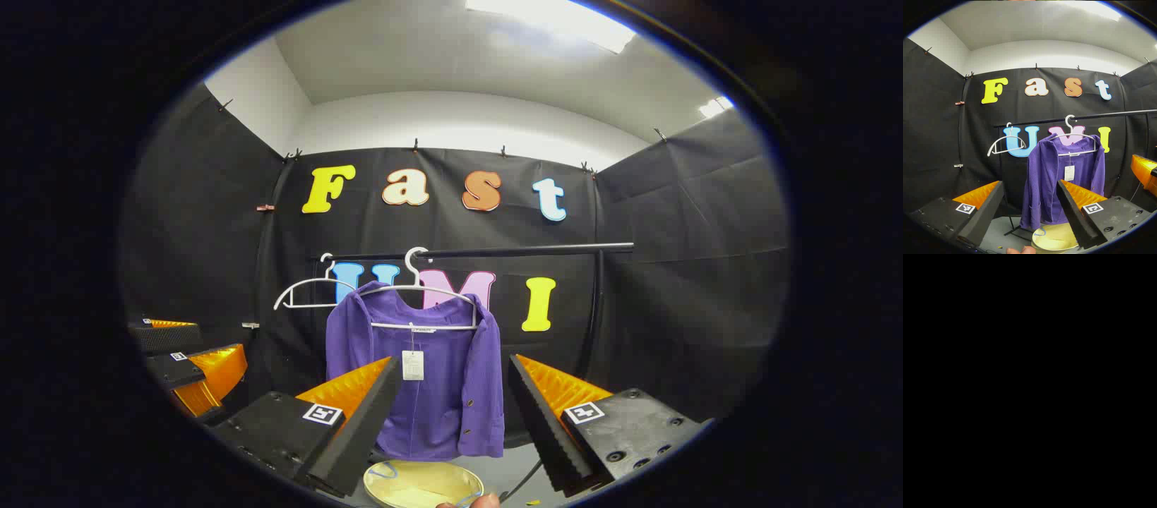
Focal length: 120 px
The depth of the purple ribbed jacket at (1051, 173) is 40 cm.
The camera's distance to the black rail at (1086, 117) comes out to 43 cm.
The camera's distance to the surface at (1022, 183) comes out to 93 cm.
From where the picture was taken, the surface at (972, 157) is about 97 cm away.
